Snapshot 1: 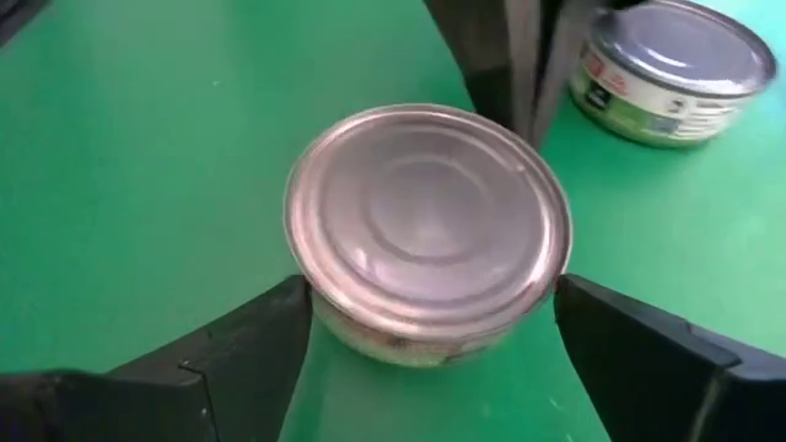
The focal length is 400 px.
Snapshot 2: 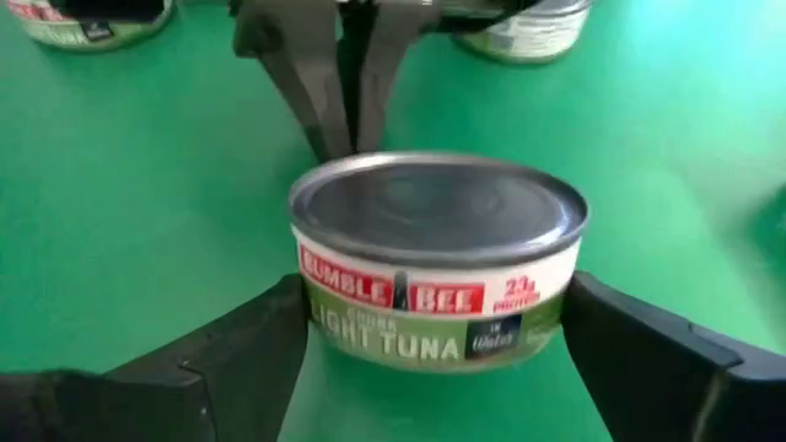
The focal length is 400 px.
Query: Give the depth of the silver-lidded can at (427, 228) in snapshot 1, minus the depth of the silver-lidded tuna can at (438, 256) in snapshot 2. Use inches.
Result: 1.2 inches
